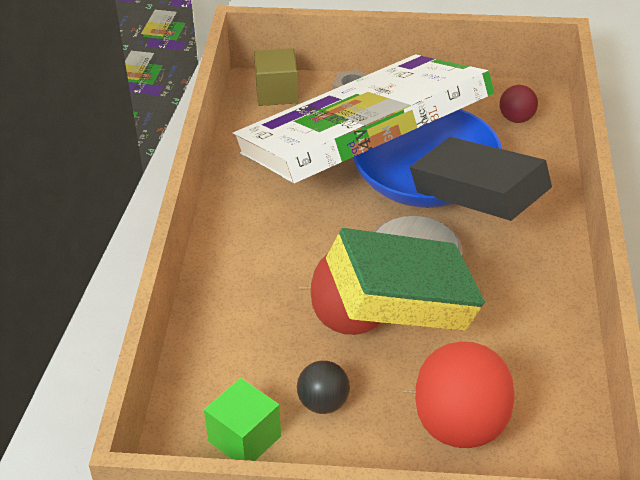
Please tell me the depth of the sponge near 403,280 as seen from the camera. [centimetres]
Answer:
86.4 centimetres
Who's closer to the camera, the ball near 518,103 or the box near 481,177?
Answer:
the box
The spot at pixel 263,25 — depth, in centimetres?
Answer:
121.3 centimetres
Distance between the box near 481,177 and the spot at pixel 231,283 please
[centimetres]
Answer:
24.3 centimetres
Camera-to-book near 361,115 range, in centimetres?
Answer:
104.9 centimetres
Pick the nearer of the spot at pixel 189,274 and the spot at pixel 423,303.
Answer:
the spot at pixel 423,303
Say whether the spot at pixel 284,403 is located less than 60 centimetres from the camera that shot this.
Answer:
no
